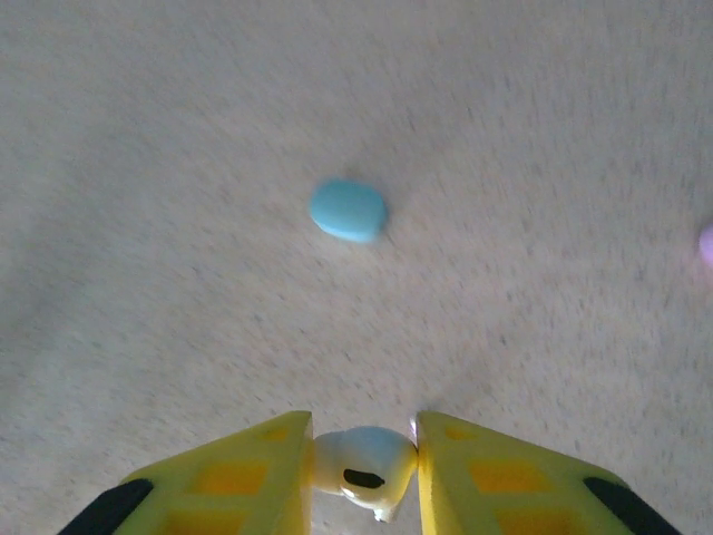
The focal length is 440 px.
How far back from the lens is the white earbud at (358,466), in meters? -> 0.085 meters from the camera.
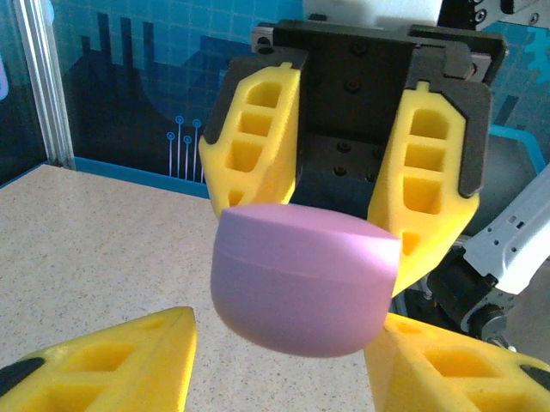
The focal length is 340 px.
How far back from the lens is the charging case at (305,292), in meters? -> 0.061 meters from the camera.
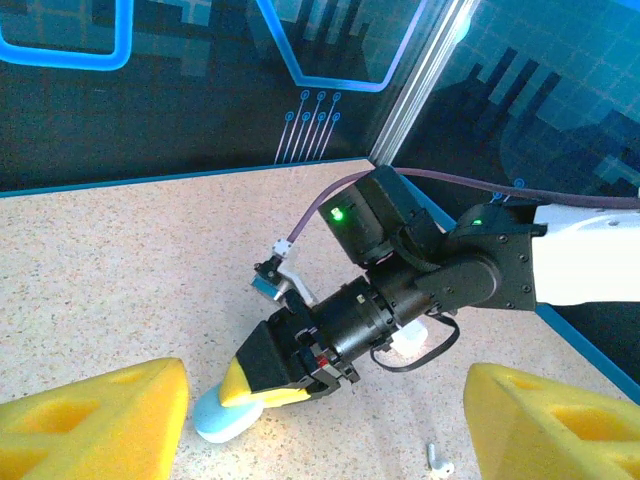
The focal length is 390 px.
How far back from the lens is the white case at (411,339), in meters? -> 0.465 meters from the camera.
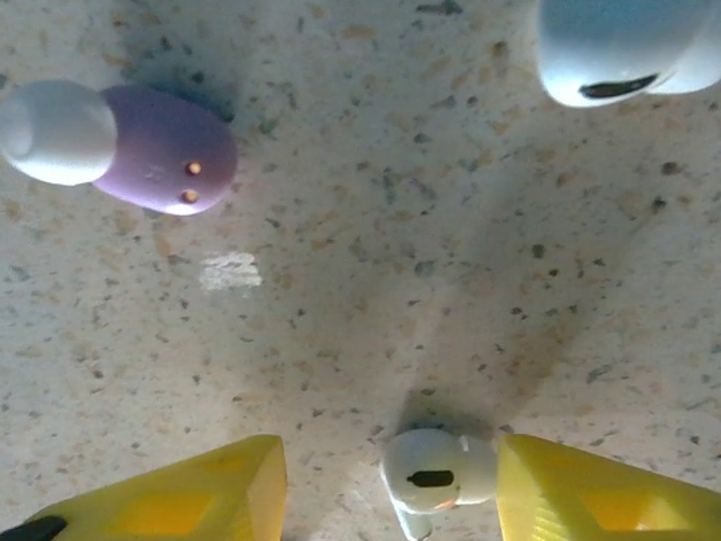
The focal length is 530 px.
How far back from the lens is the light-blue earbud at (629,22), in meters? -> 0.052 meters from the camera.
